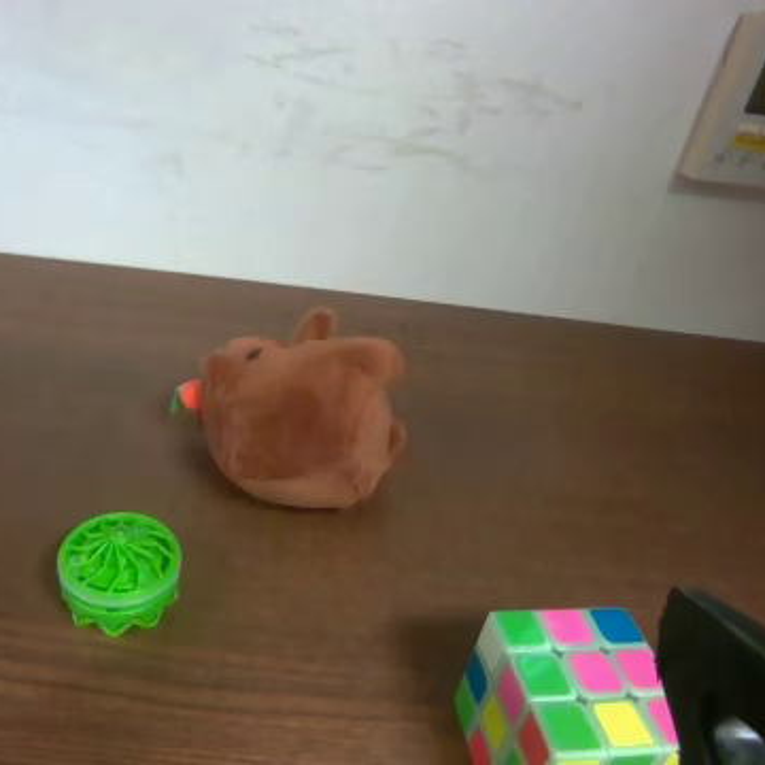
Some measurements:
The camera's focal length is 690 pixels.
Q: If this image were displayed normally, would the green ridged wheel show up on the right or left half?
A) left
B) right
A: A) left
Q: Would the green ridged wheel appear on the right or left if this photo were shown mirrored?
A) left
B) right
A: B) right
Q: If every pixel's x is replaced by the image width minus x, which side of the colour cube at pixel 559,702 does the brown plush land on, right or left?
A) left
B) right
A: B) right
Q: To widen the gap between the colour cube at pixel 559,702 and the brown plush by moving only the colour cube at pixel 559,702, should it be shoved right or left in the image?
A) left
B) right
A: B) right
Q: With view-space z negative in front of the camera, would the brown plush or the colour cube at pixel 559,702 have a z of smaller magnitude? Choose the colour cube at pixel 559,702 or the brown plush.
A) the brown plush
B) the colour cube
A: B) the colour cube
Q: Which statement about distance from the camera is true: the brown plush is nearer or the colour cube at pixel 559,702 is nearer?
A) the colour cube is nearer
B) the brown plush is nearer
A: A) the colour cube is nearer
